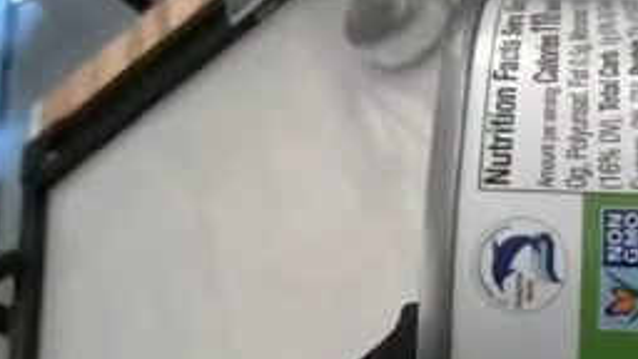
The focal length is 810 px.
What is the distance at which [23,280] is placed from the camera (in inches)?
33.24

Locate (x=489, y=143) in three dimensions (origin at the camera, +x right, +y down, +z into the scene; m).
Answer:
(0.016, -0.003, 0.074)

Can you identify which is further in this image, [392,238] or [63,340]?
[63,340]

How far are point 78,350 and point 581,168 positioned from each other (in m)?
0.730

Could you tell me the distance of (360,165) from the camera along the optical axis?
63.5cm

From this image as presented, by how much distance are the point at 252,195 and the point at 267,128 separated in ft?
0.233

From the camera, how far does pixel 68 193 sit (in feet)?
3.005

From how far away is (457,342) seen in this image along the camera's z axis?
0.237ft

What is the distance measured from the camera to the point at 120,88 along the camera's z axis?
37.13 inches

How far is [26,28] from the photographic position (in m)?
3.758

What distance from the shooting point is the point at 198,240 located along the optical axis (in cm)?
72.0

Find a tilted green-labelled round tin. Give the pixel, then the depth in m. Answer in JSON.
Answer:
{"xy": [604, 312], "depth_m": 0.068}

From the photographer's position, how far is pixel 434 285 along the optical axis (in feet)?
0.244

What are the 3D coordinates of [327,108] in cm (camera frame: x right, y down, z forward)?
(1.1, -6.0, 70.1)

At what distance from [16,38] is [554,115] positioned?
3.933 meters

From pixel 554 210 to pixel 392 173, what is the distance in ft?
1.762

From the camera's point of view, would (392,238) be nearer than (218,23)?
Yes

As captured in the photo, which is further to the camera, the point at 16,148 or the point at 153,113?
the point at 16,148
